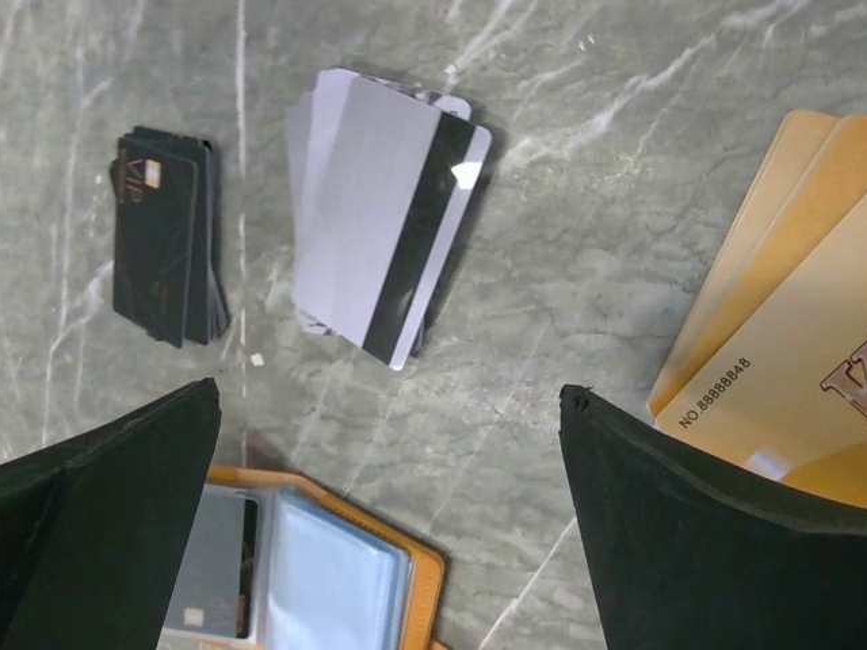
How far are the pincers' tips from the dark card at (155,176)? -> ~170 mm
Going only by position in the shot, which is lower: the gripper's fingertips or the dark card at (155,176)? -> the gripper's fingertips
